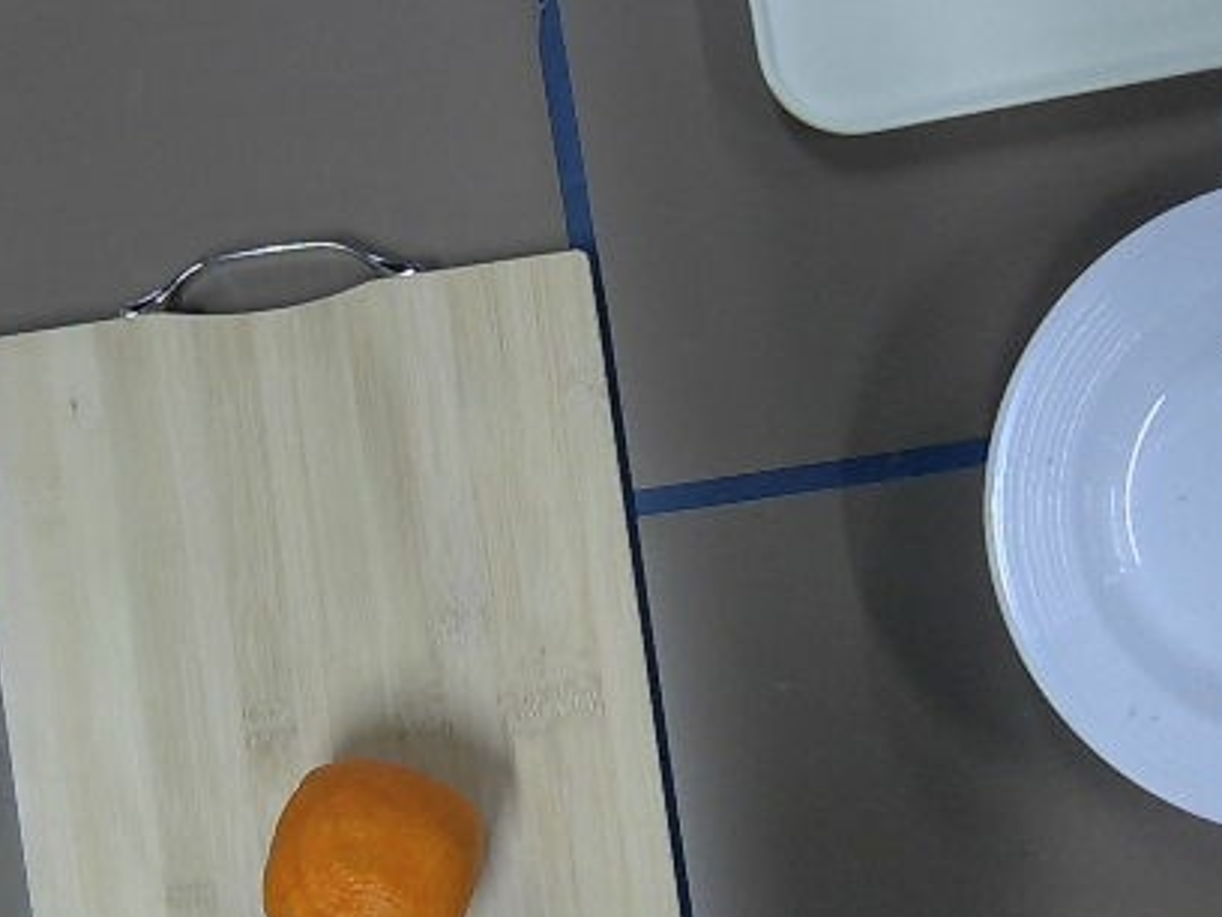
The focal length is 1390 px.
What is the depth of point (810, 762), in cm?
51.0
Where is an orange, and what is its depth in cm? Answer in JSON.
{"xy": [372, 876], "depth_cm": 44.5}
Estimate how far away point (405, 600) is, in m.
0.514
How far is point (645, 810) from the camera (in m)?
0.508
